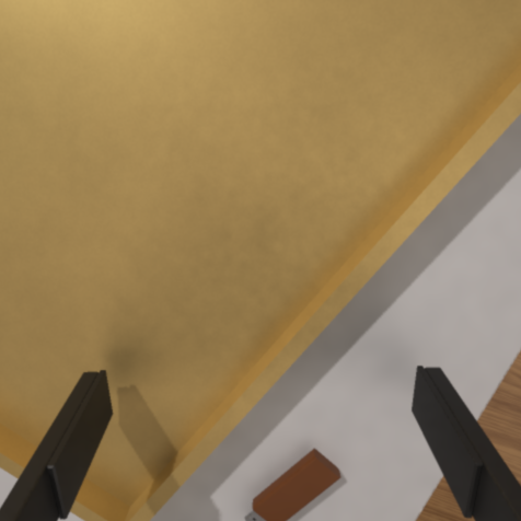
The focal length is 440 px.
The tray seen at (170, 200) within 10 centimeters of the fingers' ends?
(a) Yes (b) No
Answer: a
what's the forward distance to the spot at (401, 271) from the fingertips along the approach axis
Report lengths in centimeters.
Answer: 1.2 centimeters
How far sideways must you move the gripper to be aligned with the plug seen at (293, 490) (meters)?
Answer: right by 0.013 meters
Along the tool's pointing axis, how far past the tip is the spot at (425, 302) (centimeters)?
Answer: 1.0 centimeters
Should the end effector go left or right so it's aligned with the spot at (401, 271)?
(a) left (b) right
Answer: b
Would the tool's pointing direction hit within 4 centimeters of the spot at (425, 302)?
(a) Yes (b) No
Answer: b
